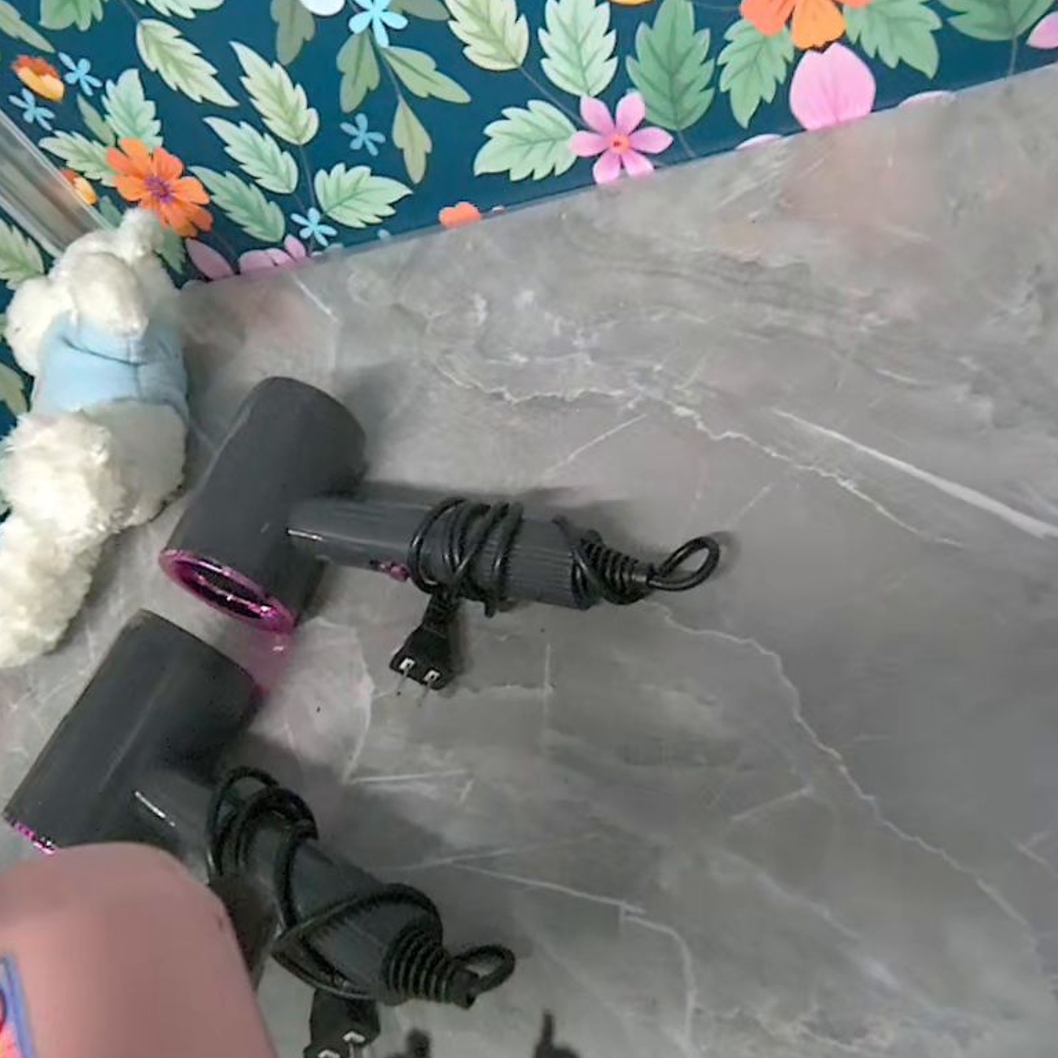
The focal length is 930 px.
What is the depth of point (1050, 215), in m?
0.38
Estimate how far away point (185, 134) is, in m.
0.65
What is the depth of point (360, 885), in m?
0.36
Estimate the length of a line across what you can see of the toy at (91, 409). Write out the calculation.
True size ≈ 29.3 cm
Edge pixels: (36, 655), (136, 211)
Size in pixels = √((136 - 36)² + (655 - 211)²) = 455 px
